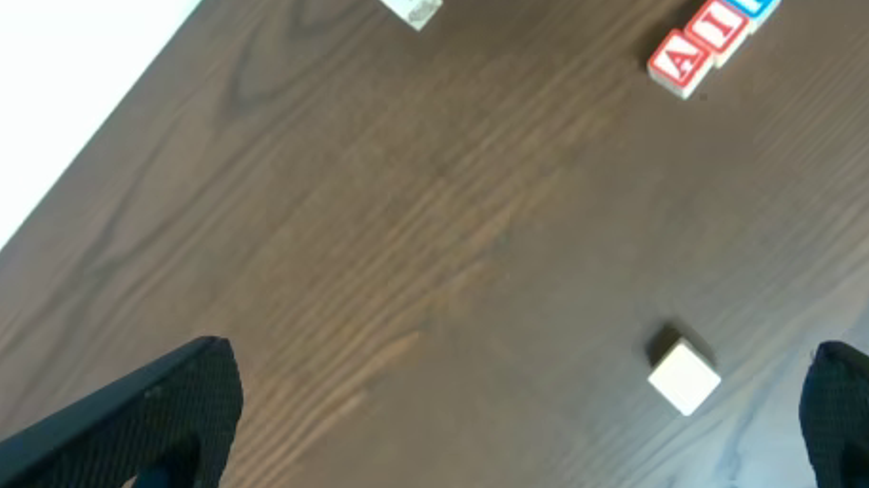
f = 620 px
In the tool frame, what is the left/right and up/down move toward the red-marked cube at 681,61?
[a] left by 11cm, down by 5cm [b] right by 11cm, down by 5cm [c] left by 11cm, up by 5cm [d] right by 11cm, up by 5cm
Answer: [b] right by 11cm, down by 5cm
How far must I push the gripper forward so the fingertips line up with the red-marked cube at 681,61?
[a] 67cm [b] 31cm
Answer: [b] 31cm
